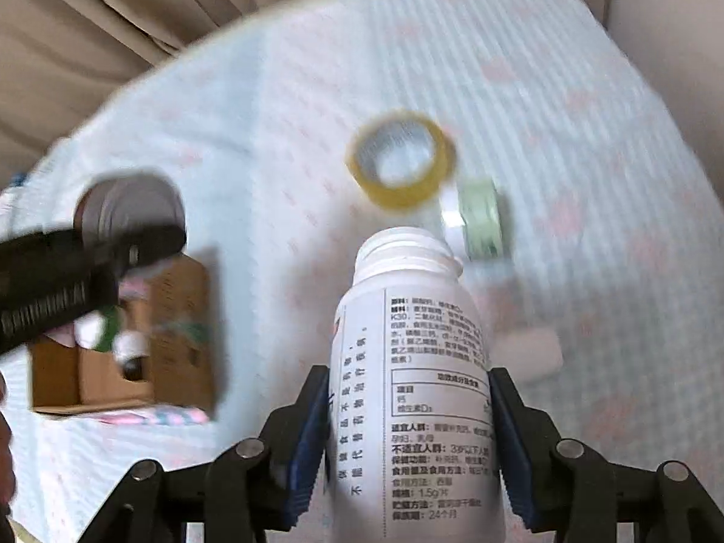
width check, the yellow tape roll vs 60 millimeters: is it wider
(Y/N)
Y.
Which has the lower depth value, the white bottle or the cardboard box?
The white bottle.
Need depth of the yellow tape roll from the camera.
364 millimeters.
